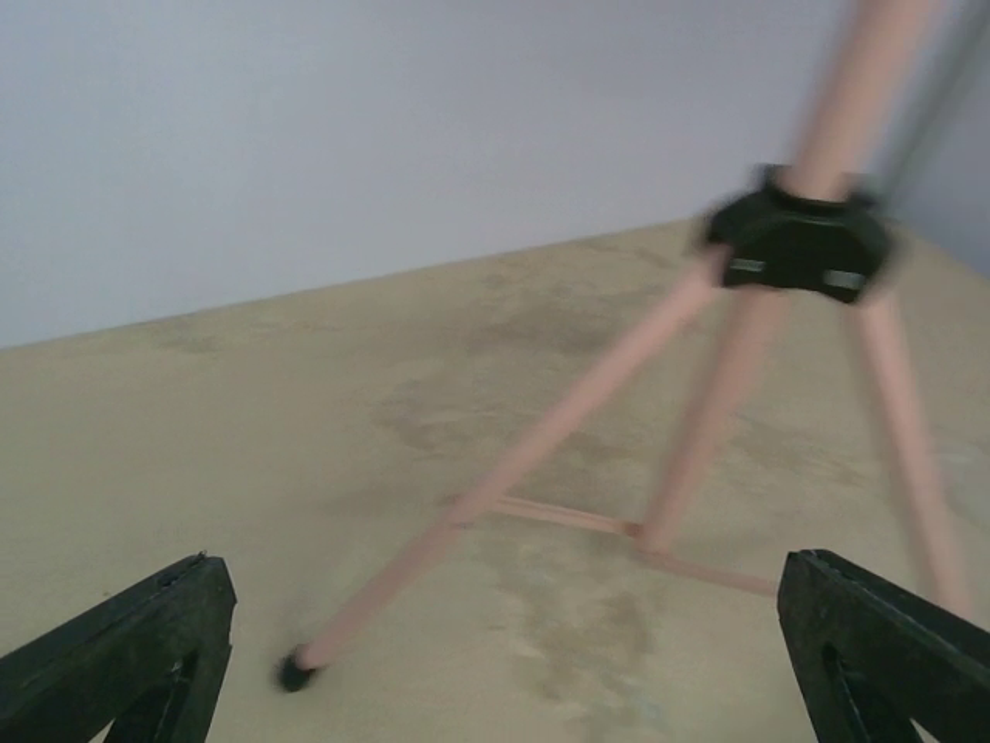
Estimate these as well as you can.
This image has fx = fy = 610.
Operator: is the pink stand @ (888, 27) within 10 centimetres of the gripper fingertips, measured straight-line? Return JSON.
Robot: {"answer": false}
Operator: gripper left or right of the pink leg @ (874, 321)? Return JSON.
Robot: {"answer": "left"}
Operator: To drag the pink stand @ (888, 27) across to the pink leg @ (874, 321), does it go up or down in the image? Return JSON.
Robot: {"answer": "down"}
